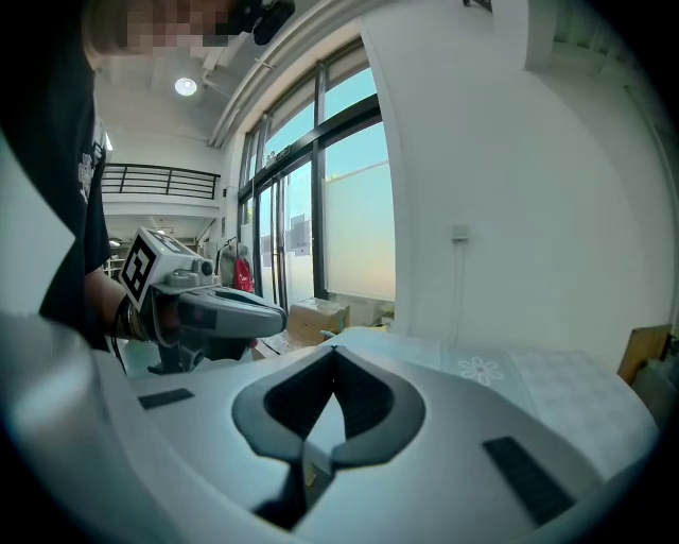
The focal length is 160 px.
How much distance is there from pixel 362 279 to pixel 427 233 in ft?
2.683

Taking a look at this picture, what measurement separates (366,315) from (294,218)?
1.520 meters

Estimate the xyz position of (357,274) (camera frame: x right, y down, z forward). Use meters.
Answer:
(0.190, 0.059, 1.575)

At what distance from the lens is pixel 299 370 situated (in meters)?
0.076

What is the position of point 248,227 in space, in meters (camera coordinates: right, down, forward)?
(-1.790, -0.820, 2.926)

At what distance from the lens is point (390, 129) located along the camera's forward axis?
0.869 m

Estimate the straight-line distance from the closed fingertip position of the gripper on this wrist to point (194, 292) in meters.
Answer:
0.137

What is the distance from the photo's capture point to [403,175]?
2.868 feet

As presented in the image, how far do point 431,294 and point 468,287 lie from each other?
0.694ft

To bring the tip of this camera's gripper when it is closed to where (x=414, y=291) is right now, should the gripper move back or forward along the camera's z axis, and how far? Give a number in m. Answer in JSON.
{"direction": "forward", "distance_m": 0.801}

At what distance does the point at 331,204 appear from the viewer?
1.687 meters

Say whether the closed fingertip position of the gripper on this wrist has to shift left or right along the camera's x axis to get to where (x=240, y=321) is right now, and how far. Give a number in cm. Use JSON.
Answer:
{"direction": "left", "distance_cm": 8.0}

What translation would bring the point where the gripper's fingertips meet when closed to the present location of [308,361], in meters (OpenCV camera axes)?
(-0.011, 0.002, -0.020)

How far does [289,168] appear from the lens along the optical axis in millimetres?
2040

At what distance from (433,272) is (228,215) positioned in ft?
12.903

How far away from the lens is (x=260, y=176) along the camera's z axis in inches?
94.35

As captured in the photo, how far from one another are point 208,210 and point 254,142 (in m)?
2.071

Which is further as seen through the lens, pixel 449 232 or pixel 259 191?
pixel 259 191

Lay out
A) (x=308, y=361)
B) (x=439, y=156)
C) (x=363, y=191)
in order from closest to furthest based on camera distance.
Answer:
(x=308, y=361)
(x=439, y=156)
(x=363, y=191)

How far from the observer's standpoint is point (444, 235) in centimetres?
78.4

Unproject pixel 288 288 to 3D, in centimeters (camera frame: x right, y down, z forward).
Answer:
(-73.0, 29.0, 227.5)

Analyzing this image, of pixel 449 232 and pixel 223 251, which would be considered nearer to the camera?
pixel 449 232

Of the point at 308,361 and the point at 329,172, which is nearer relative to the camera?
the point at 308,361

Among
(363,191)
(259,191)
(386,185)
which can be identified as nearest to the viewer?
(386,185)

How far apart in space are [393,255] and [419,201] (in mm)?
556

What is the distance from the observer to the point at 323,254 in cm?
179.9

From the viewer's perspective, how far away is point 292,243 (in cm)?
209.9
